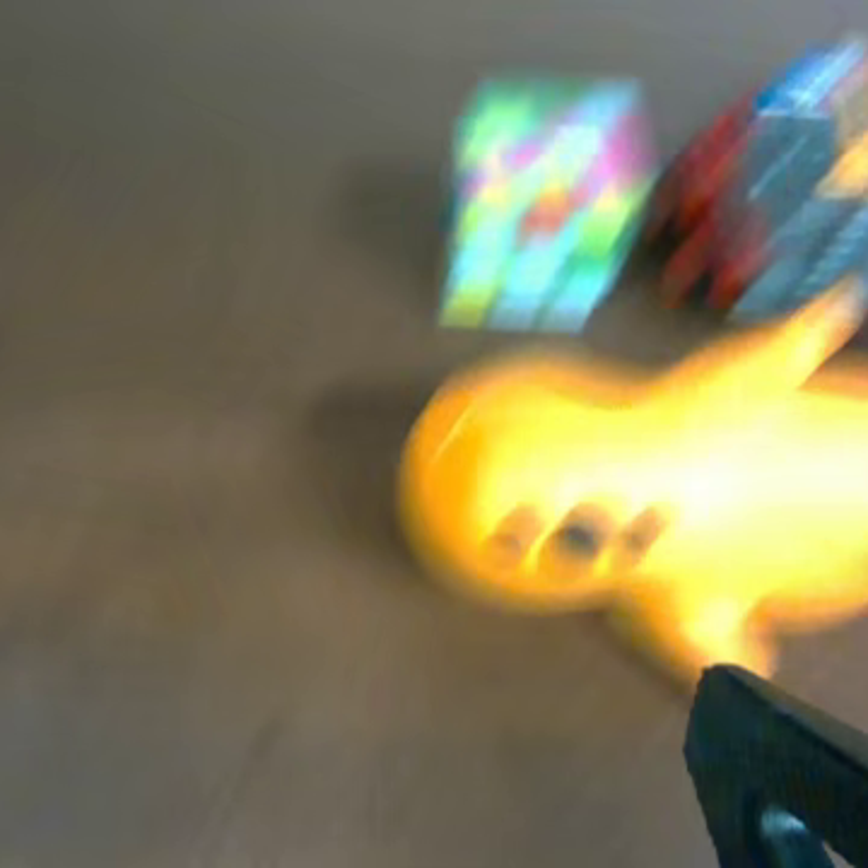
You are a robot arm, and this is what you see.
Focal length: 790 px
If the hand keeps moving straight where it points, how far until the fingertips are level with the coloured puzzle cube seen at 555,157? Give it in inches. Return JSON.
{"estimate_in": 8.3}
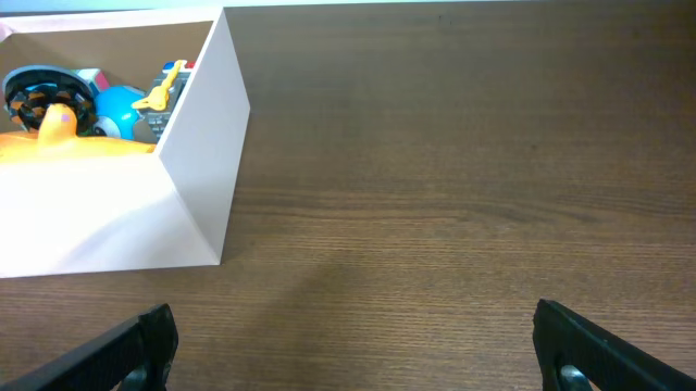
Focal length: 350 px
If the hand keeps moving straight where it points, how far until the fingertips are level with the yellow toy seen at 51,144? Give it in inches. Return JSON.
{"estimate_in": 6.1}
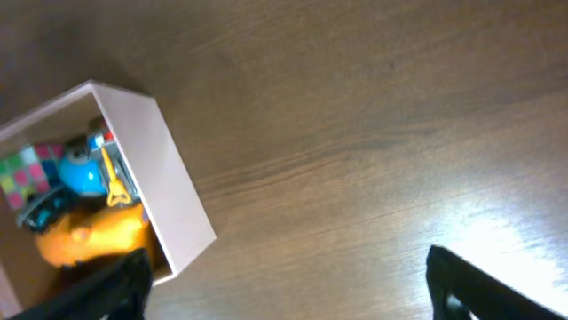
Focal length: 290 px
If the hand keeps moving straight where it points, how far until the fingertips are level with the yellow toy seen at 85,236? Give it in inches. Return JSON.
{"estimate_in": 6.4}
